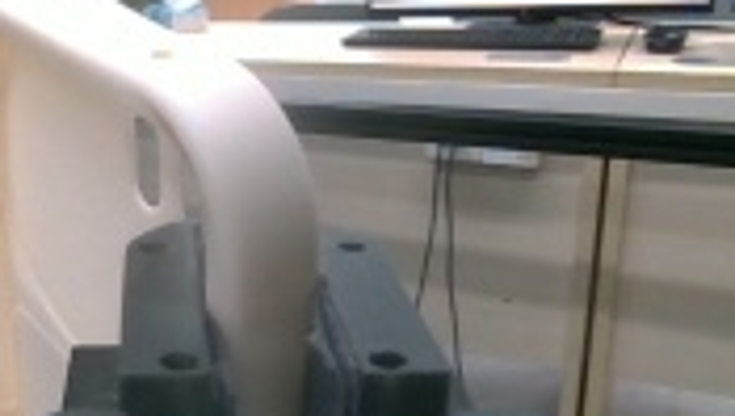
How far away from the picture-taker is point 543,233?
1521 mm

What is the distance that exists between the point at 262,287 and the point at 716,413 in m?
1.681

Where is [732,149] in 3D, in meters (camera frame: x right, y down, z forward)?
(0.365, -0.059, 1.047)

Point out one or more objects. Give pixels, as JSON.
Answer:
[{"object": "beige tray", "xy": [115, 161]}]

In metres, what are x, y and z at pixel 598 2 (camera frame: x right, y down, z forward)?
(0.387, -0.357, 1.730)

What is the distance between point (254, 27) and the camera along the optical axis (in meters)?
2.052

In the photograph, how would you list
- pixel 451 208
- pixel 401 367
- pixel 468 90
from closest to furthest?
pixel 401 367 < pixel 468 90 < pixel 451 208

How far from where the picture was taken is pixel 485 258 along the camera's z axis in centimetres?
155.9

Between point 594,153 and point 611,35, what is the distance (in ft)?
2.164

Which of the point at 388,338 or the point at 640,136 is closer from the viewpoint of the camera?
the point at 388,338

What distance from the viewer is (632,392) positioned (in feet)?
5.472

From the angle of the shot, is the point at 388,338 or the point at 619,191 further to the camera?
the point at 619,191

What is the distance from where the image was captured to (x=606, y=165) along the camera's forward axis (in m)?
1.468

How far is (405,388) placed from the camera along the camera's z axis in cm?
7.9

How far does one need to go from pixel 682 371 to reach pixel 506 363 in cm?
26.0

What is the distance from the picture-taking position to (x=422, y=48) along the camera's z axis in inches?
65.35

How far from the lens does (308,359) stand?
9.3 centimetres

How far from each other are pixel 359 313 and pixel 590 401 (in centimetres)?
156.5
